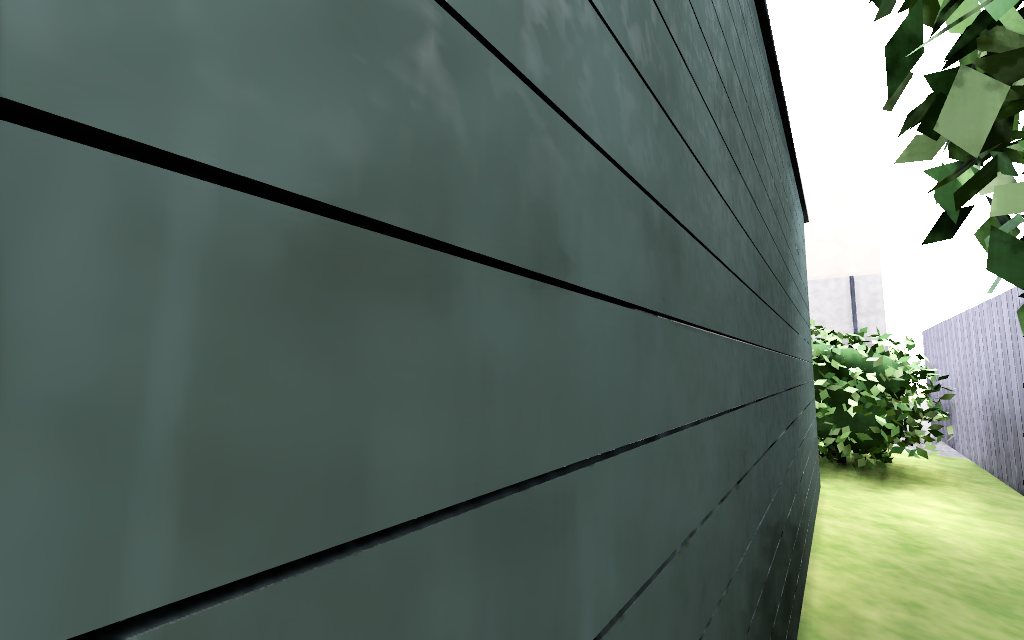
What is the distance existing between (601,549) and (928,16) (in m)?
3.242

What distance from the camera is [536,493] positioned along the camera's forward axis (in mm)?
254

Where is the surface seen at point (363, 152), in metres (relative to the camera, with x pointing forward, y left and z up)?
(0.172, 0.068, 0.076)

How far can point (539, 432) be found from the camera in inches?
10.22

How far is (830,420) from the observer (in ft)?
11.961

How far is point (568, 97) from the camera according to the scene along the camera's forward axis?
0.315 metres

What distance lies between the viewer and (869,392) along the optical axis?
350.0 centimetres

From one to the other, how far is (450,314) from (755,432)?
3.169 feet

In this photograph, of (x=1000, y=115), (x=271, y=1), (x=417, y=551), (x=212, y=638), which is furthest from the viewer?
(x=1000, y=115)

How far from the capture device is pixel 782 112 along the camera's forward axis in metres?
1.967

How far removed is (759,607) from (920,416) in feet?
13.285

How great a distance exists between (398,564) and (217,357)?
12.0 cm

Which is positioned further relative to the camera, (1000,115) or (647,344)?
(1000,115)

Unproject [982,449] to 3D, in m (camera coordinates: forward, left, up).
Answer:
(3.742, -4.673, -1.286)

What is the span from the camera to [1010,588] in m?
1.661

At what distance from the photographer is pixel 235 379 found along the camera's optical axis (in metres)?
0.131

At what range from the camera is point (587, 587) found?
0.296 m

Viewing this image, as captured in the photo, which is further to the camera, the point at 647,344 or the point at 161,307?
the point at 647,344

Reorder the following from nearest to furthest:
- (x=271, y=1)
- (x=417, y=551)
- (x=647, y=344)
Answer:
(x=271, y=1), (x=417, y=551), (x=647, y=344)

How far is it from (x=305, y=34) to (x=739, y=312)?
2.949ft

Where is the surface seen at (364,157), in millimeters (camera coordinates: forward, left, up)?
(172, 67, 74)

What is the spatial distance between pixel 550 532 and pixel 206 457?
0.706 feet
